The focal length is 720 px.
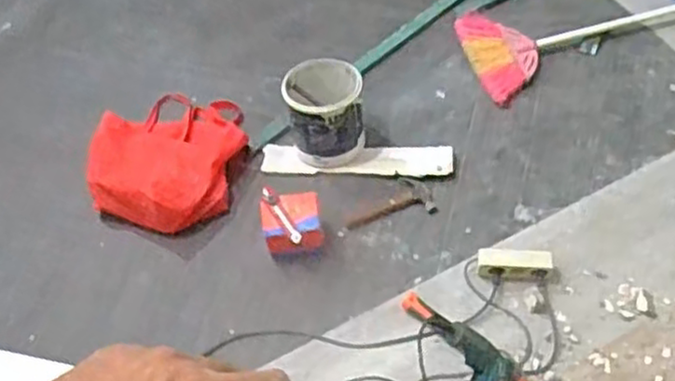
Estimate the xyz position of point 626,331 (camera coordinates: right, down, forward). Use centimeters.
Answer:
(59.1, 28.6, 146.0)

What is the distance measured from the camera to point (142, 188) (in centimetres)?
162.1

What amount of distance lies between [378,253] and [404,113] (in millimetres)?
436

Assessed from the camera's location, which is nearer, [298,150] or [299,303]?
[299,303]

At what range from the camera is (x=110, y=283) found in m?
1.721

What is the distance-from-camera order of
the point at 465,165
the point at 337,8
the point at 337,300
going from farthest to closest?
the point at 337,8, the point at 465,165, the point at 337,300

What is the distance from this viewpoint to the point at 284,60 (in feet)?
6.761

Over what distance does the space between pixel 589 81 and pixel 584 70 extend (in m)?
0.038

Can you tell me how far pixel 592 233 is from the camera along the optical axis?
1584mm

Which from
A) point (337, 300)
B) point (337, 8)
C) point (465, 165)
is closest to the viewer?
point (337, 300)

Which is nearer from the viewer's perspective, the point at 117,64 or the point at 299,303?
the point at 299,303

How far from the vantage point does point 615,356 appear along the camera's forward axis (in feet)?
4.696

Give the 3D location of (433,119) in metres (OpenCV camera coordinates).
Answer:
(0.249, -0.182, 1.850)

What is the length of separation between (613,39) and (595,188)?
0.497m

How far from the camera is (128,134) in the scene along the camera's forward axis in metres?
1.808

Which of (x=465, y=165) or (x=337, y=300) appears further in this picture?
(x=465, y=165)

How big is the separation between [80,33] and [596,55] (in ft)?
4.934

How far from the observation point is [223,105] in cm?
186.6

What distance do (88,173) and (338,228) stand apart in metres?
0.631

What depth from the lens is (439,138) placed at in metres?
1.817

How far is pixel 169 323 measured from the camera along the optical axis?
1665 mm

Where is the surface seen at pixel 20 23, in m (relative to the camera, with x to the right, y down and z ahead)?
(-0.965, -0.508, 2.182)

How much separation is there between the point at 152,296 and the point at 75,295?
185 mm
